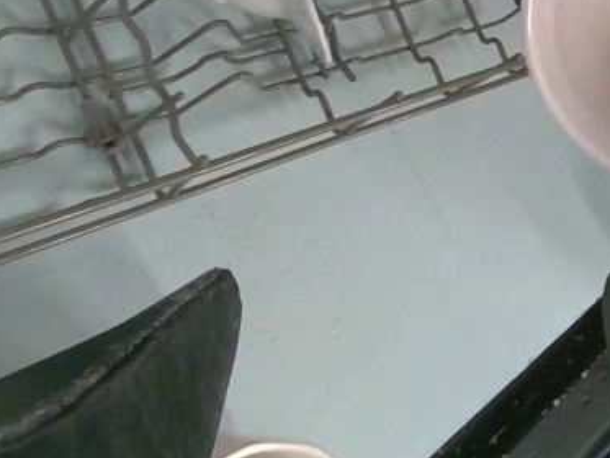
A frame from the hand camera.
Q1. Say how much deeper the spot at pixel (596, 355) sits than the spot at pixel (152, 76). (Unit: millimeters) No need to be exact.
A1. 95 mm

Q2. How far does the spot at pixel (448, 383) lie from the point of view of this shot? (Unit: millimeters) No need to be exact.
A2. 429 mm

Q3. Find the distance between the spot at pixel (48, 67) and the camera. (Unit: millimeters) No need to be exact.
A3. 370 mm

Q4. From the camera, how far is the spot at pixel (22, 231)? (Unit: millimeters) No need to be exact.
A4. 348 mm

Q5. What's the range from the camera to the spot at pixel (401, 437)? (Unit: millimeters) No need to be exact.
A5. 411 mm

